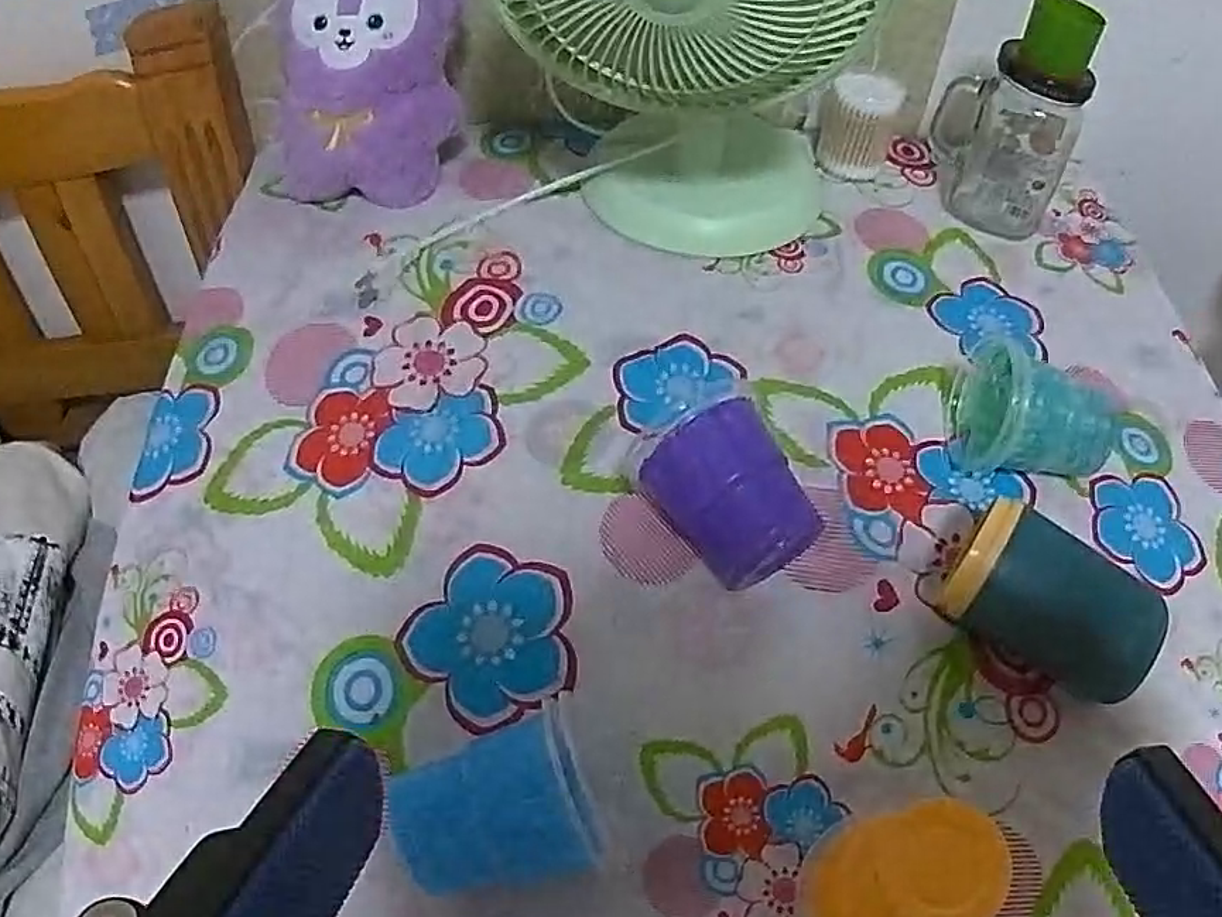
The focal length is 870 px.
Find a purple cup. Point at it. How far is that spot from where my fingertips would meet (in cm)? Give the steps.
Where the fingertips would meet: at (733, 715), depth: about 13.1 cm
Purple cup: at (715, 469), depth: about 39.3 cm
Forward = object depth - fingertip depth = 39.3 - 13.1 = 26.2 cm
Right of the fingertips: about -0.9 cm
Down from the fingertips: about -4.3 cm
Straight-line distance = sqrt(forward^2 + right^2 + down^2) = sqrt(26.2^2 + (-0.9)^2 + (-4.3)^2) = 26.6 cm
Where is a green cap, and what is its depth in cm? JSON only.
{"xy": [1061, 30], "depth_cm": 49.3}
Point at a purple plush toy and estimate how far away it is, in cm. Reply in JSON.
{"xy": [370, 4], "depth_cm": 46.5}
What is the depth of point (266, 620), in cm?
37.9
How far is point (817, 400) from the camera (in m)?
0.505
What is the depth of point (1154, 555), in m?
0.470
